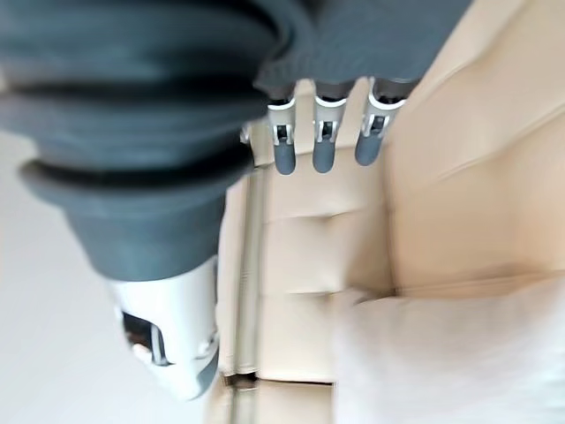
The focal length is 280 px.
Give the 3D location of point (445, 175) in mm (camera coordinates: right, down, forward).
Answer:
(330, -97, 533)

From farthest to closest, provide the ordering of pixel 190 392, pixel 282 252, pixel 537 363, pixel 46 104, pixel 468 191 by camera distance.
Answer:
1. pixel 282 252
2. pixel 468 191
3. pixel 537 363
4. pixel 190 392
5. pixel 46 104

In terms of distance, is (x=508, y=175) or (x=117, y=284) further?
(x=508, y=175)

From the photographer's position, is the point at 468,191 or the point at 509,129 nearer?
the point at 509,129

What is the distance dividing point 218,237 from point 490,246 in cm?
50.5

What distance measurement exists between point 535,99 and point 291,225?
52.1 cm

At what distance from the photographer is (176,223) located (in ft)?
0.203

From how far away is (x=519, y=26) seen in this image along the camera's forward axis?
1.341 ft

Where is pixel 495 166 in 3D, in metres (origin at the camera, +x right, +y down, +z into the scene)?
(0.351, -0.094, 0.439)

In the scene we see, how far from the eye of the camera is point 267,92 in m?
0.076

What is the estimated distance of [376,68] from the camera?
0.071 meters

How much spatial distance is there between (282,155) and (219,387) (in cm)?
76.7

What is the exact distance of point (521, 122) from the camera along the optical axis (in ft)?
1.328

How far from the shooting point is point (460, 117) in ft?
1.665

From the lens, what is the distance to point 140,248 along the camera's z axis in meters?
0.063

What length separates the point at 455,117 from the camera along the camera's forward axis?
51.6cm

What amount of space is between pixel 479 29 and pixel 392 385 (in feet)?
1.984

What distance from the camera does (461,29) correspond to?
1.681 feet

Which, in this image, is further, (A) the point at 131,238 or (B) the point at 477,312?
(B) the point at 477,312

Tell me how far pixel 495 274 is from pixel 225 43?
0.523 metres

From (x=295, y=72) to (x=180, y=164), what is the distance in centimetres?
3.9

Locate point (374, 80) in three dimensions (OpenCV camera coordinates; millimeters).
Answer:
(33, -47, 90)

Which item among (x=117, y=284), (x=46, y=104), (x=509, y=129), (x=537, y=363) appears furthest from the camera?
(x=509, y=129)
